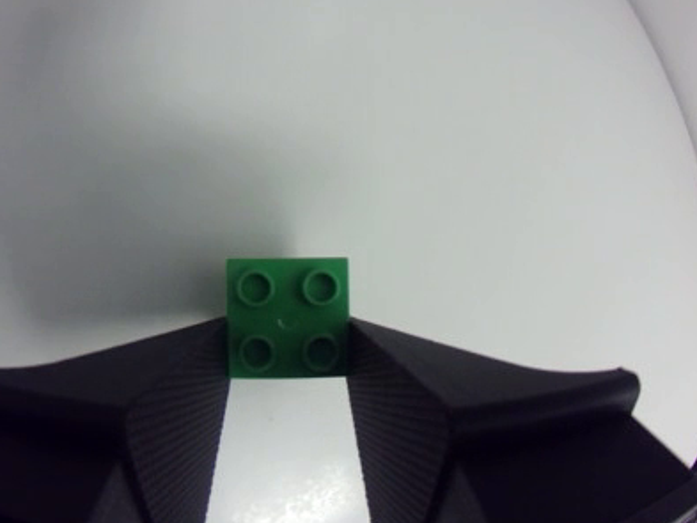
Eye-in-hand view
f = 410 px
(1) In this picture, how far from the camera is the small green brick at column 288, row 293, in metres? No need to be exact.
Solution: 0.10 metres
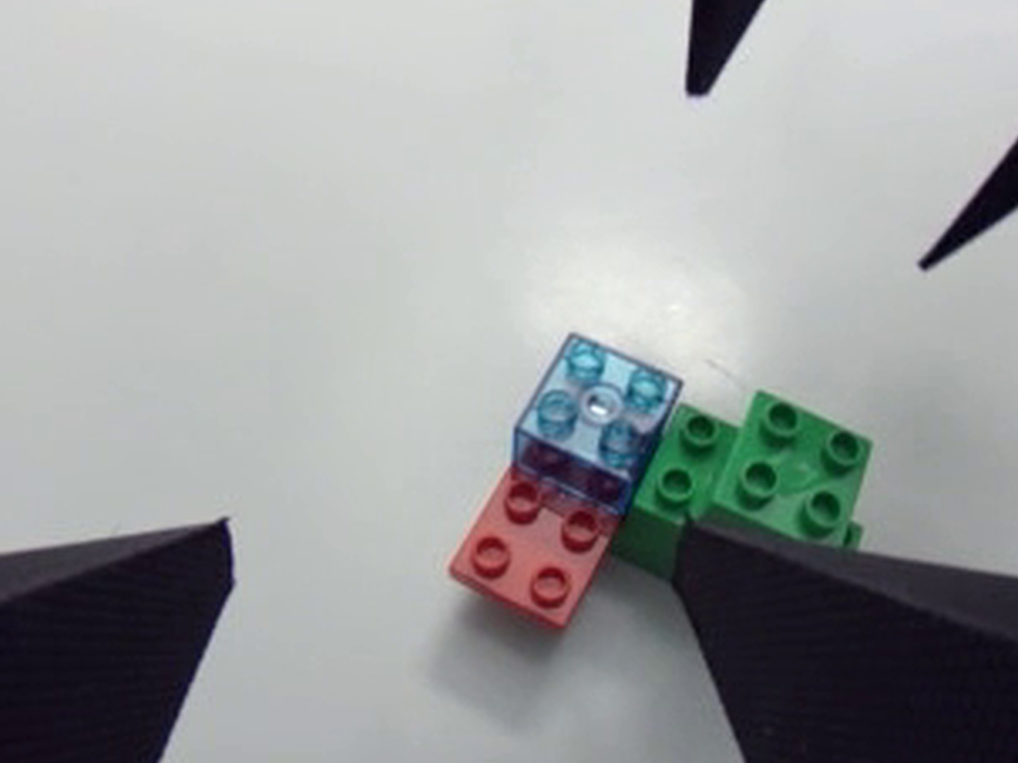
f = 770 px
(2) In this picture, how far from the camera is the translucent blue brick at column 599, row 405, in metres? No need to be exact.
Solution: 0.18 metres
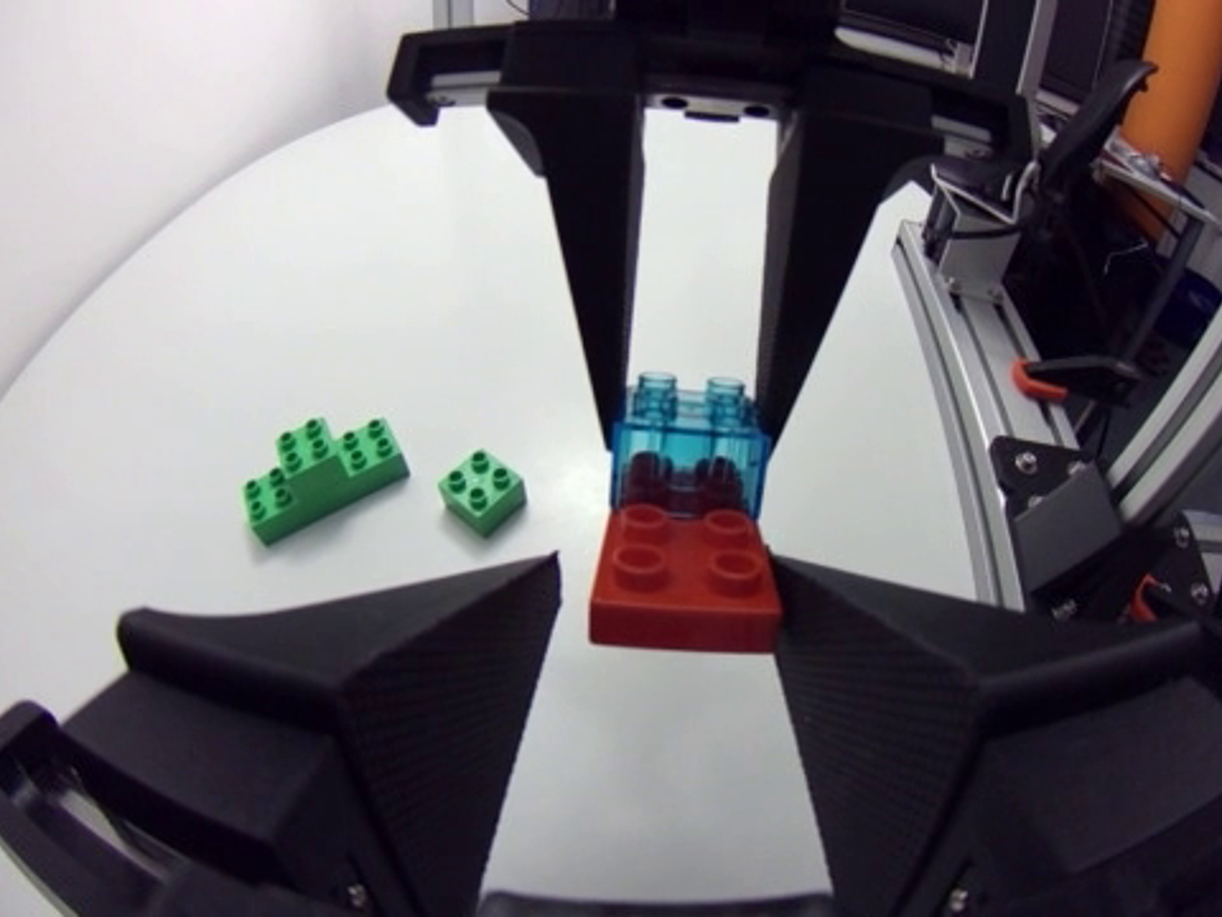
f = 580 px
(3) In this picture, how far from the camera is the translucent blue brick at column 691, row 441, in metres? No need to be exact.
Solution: 0.12 metres
